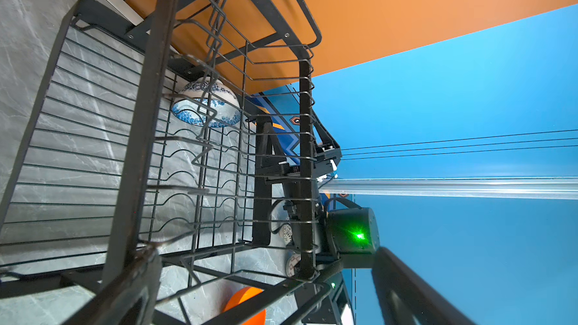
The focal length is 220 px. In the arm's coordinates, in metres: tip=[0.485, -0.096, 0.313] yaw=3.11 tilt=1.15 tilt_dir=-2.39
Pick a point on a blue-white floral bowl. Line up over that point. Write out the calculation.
Blue-white floral bowl: at (186, 110)
Spot straight below the gripper: (44, 220)
Error right in the image ~ 0.136 m
Error up in the image ~ 0.153 m
Image right, in the arm's axes = (cos(yaw), sin(yaw)) = (cos(3.11), sin(3.11)) = (-1.000, 0.032)
Image up, in the arm's axes = (-sin(yaw), cos(yaw)) = (-0.032, -1.000)
Move = error right * image right + error up * image up = 0.136 * (-1.000, 0.032) + 0.153 * (-0.032, -1.000) = (-0.141, -0.149) m
Goal = tip + move = (0.485, -0.096) + (-0.141, -0.149) = (0.344, -0.245) m
Distance to move = sqrt((-0.141)**2 + (-0.149)**2) = 0.205 m
Already lined up (within 0.02 m)? 0.205 >= 0.02, so no
